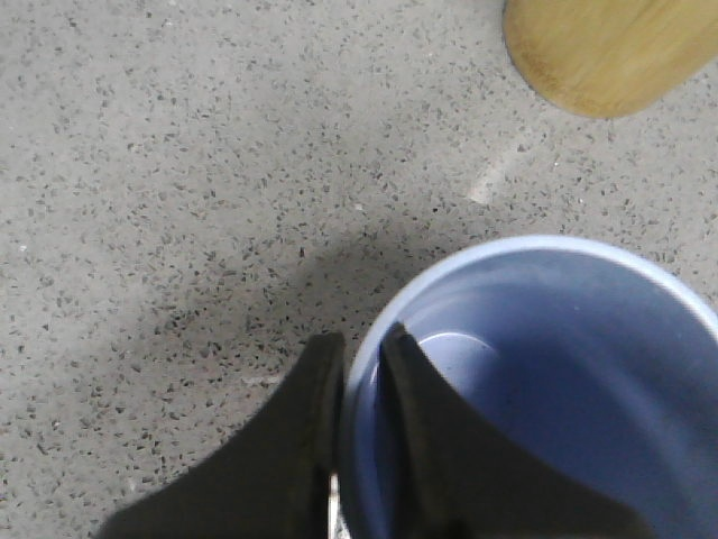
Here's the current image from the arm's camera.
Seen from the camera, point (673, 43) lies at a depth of 168 millimetres.
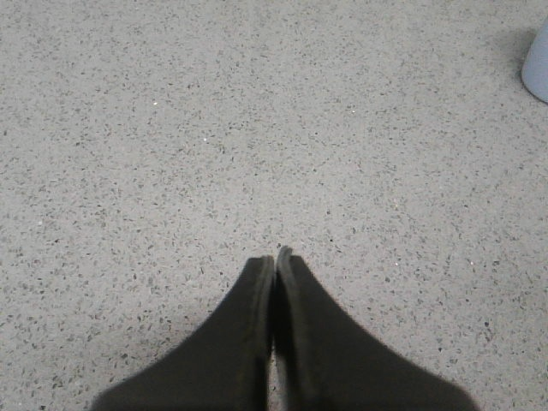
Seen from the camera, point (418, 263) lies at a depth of 261 millimetres.
